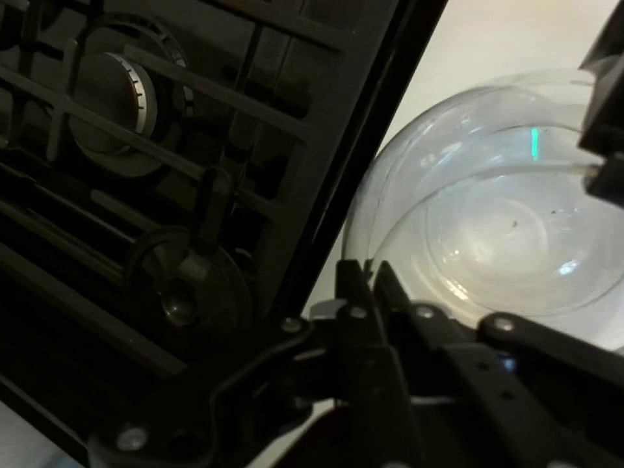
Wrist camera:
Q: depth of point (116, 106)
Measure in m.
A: 0.365
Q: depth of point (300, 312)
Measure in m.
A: 0.337
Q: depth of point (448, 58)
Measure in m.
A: 0.275
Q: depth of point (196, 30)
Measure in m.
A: 0.337
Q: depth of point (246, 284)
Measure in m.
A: 0.301
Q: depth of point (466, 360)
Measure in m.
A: 0.101
